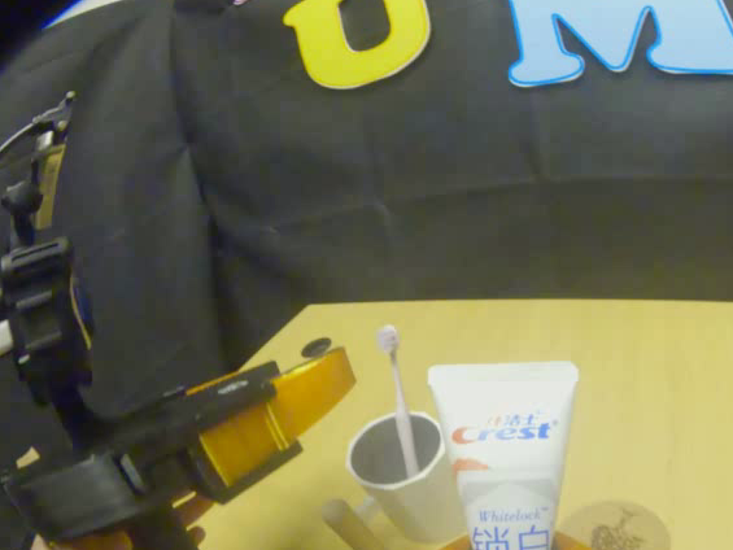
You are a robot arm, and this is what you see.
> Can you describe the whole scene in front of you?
A light wooden table holds a white cup with a toothbrush standing in it, a tube of Crest toothpaste in front and a round coaster-like disc nearby. On the left, a hand holds a black and orange gripper device. A dark cloth hangs behind the table, with a yellow letter and a light blue letter on it.
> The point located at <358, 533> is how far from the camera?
approx. 23.6 cm
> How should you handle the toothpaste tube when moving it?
Grip gently without squeezing it hard
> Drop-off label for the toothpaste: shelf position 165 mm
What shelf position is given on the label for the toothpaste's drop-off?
The label gives a shelf position of 165 mm.
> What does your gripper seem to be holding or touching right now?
The toothpaste tube
